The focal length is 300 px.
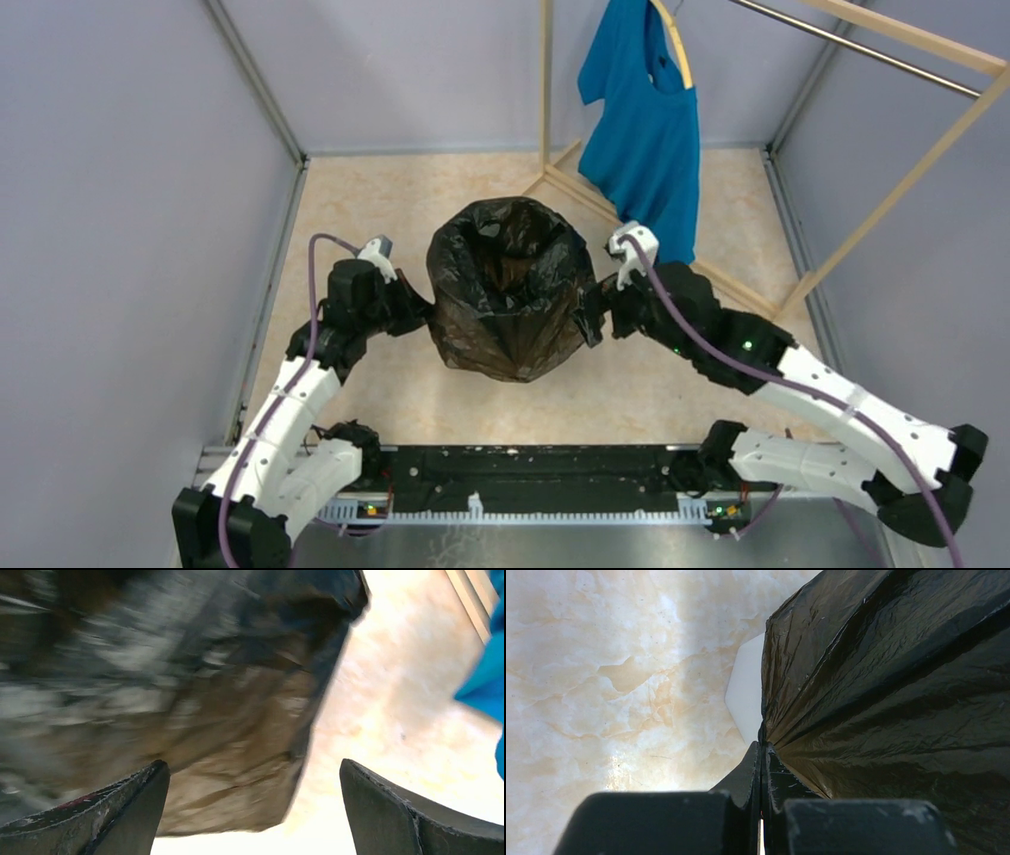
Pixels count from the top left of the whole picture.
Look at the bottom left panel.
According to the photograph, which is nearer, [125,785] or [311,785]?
[125,785]

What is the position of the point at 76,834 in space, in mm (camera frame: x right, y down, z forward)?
(-43, 30, 74)

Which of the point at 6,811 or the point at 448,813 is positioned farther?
the point at 6,811

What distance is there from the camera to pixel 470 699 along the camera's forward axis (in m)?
0.34

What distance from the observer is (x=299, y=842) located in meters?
0.35

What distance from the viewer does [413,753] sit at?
0.36 m

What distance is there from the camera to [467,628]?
0.40 m

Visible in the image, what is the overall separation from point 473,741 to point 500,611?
151mm

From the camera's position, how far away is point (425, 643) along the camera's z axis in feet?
1.32

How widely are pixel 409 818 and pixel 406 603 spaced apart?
0.43 meters

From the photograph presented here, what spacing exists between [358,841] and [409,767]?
0.934ft

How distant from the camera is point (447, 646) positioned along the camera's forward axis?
39.6 centimetres

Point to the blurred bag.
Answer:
(175, 693)

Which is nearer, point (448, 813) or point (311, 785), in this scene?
point (448, 813)

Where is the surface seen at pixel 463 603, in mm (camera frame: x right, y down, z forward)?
(287, -147, 401)

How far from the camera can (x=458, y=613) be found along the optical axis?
1.335 ft

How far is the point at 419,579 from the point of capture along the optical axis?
1.410 ft

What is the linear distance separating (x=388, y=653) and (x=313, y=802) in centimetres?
22.3
